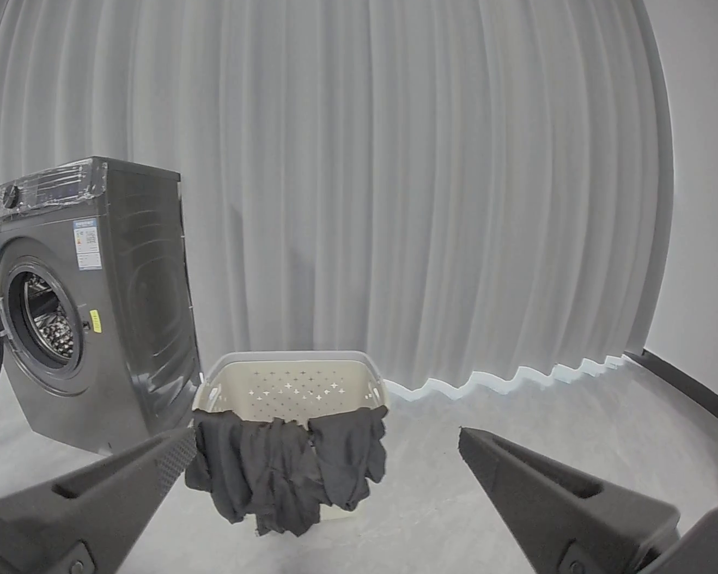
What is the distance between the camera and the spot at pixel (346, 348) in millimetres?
Around 1036 millimeters
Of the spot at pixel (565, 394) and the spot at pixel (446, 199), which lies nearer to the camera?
The spot at pixel (446, 199)
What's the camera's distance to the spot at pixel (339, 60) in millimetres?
Around 769 millimeters
